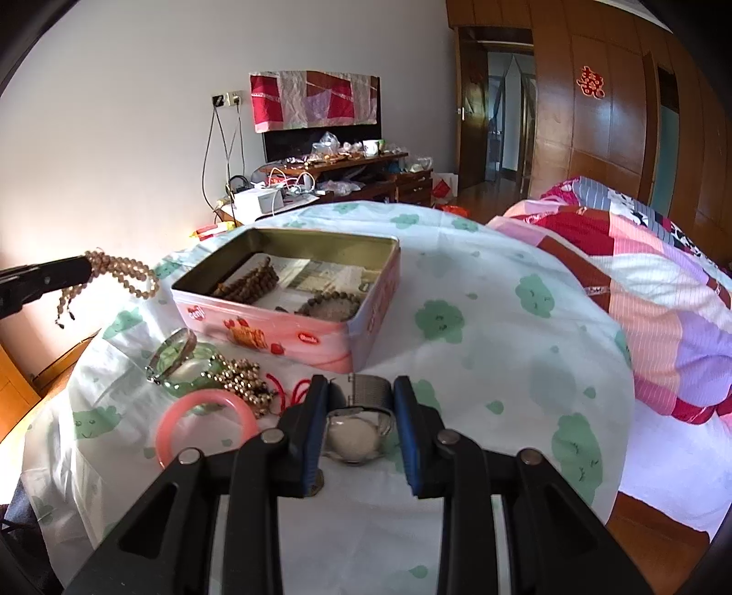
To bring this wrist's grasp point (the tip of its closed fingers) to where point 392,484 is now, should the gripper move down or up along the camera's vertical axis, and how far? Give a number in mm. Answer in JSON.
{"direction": "down", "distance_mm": 59}

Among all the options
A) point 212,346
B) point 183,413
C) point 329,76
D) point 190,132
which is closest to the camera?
point 183,413

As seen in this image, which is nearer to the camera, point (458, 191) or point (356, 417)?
point (356, 417)

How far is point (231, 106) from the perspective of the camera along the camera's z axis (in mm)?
1107

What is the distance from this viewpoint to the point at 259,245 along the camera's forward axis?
0.35 metres

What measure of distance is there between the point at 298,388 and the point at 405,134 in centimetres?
245.8

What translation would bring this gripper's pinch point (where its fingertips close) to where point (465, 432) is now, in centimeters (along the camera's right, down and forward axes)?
(6.7, 3.9, 2.7)

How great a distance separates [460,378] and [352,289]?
0.15m

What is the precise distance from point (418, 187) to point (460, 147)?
141.6 centimetres

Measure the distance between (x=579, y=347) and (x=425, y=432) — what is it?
0.21 meters

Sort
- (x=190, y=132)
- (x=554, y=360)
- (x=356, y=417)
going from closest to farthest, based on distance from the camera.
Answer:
1. (x=356, y=417)
2. (x=554, y=360)
3. (x=190, y=132)

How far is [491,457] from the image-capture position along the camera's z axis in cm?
6.9

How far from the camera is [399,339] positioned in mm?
230

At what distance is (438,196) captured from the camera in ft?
7.85

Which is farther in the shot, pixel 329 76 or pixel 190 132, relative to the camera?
pixel 329 76

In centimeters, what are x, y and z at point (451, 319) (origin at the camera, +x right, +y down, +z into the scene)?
(8.5, 0.7, 24.3)

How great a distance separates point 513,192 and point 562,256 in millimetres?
3698

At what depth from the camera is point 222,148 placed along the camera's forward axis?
120.7 cm

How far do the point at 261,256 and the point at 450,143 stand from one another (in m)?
3.01

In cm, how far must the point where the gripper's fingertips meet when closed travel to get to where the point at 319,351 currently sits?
7.5

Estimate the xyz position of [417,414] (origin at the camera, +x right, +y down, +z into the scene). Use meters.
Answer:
(0.021, 0.035, 0.090)

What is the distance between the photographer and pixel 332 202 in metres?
1.39

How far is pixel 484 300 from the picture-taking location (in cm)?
26.1

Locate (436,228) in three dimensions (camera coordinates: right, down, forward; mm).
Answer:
(118, -125, 396)

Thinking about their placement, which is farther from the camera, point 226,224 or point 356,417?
point 226,224

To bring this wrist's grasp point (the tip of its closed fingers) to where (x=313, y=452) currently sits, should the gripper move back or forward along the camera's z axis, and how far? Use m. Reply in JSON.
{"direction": "back", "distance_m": 0.049}

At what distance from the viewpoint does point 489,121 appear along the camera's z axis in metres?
2.90
